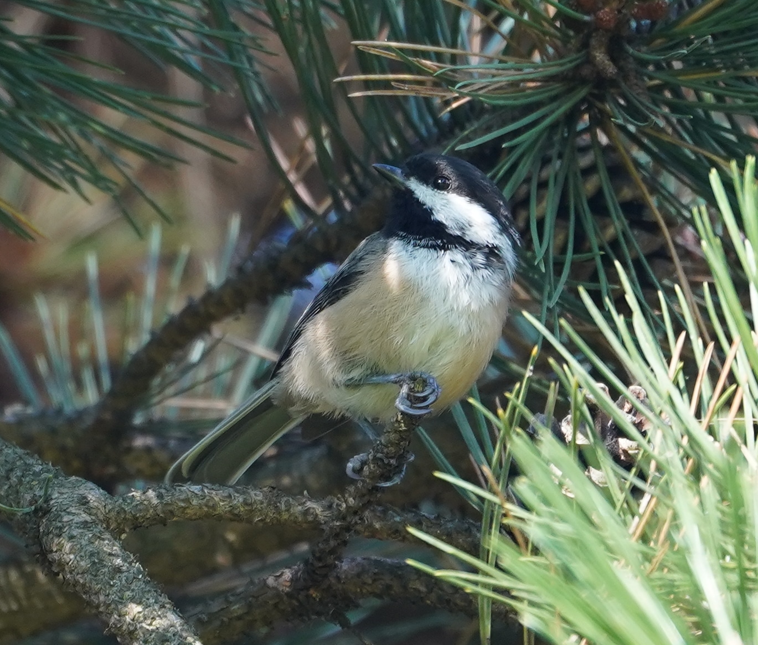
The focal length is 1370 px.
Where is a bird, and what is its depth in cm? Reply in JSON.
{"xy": [387, 319], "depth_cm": 36.1}
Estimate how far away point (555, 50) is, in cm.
31.2
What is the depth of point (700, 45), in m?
0.295
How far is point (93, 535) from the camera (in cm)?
26.8
